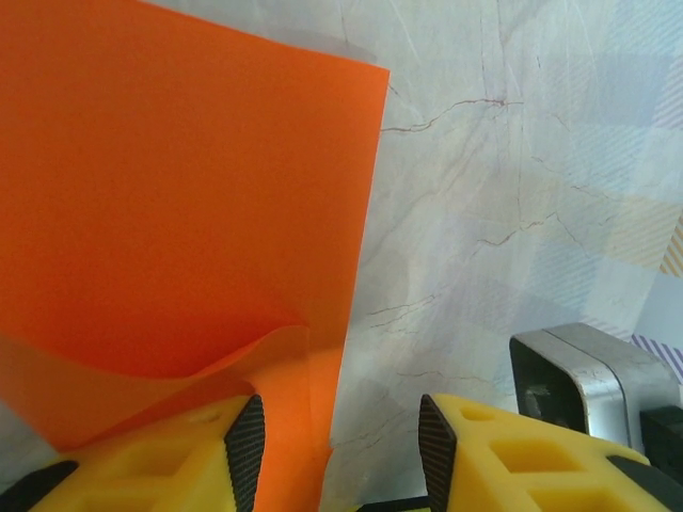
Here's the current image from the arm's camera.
the paper plane near column 161, row 213 z distance from camera:
7 cm
lens-to-spot at column 493, row 234 distance:
15 cm
the spot at column 432, row 154 z-depth:
11 cm
farther one between the spot at column 370, row 64 and the spot at column 422, row 259:
the spot at column 422, row 259
depth to the spot at column 448, row 74:
10 cm
d(the spot at column 370, row 64, the spot at column 229, row 444):
8 cm
